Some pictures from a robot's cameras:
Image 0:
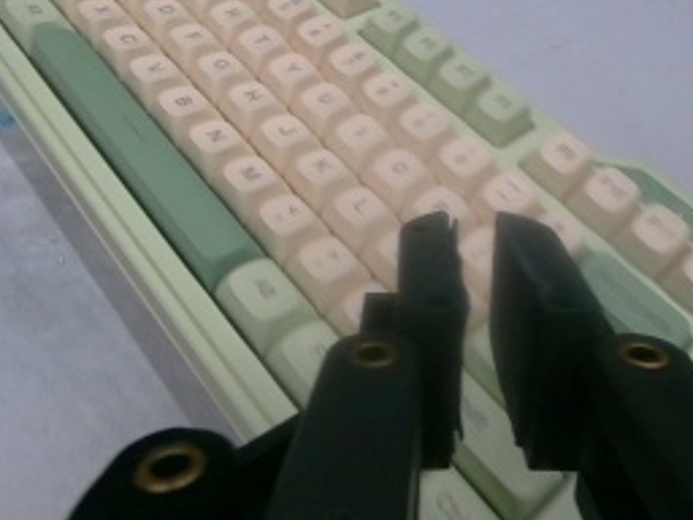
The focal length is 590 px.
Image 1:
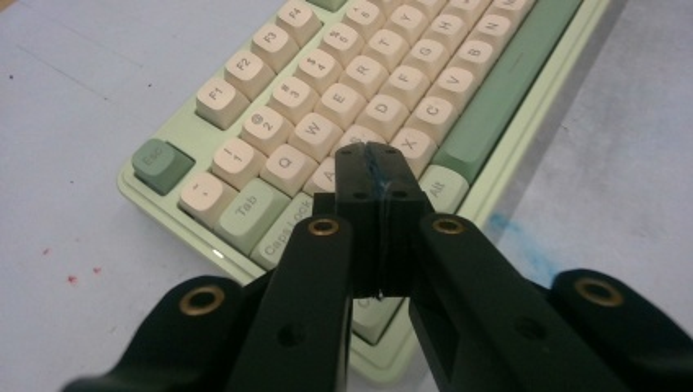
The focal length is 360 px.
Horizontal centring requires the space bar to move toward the left.
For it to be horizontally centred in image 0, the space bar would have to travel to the right.
